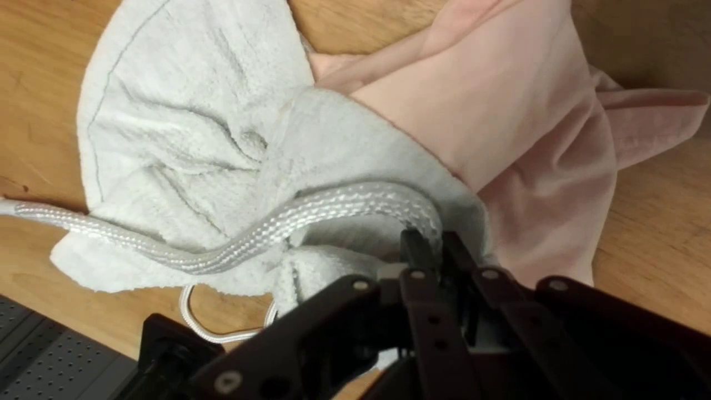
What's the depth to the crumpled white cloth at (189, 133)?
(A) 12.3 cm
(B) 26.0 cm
B
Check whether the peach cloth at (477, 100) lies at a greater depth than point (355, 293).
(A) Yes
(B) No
A
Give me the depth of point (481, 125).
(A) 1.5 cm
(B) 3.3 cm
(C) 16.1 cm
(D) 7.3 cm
C
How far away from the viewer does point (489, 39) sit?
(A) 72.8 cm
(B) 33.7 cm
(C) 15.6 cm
C
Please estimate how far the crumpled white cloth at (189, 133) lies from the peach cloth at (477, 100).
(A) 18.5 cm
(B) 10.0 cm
A
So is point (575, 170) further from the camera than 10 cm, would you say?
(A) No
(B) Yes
B
